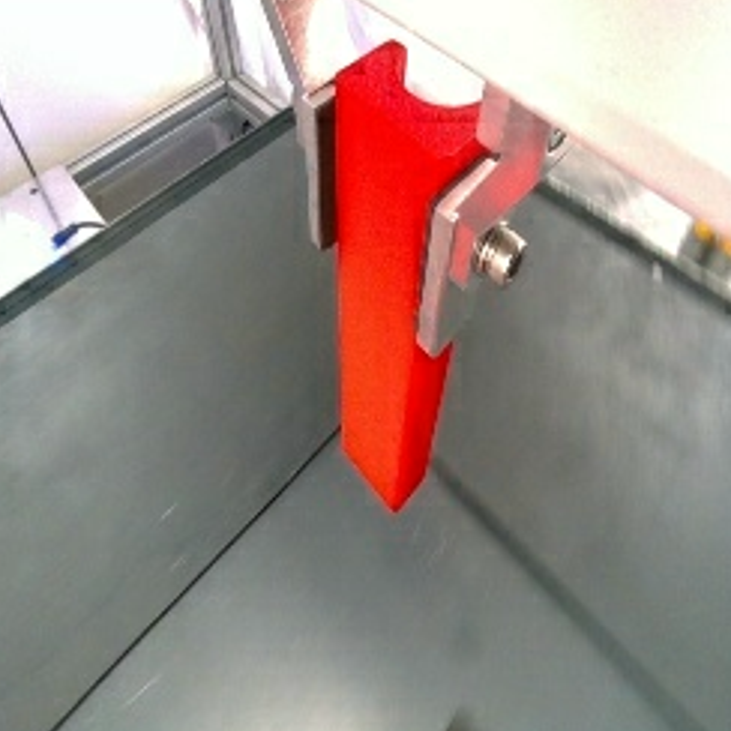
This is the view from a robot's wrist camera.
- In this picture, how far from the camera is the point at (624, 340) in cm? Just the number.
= 37.4
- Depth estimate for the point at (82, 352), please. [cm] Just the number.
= 35.5
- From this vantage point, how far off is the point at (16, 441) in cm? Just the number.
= 33.5
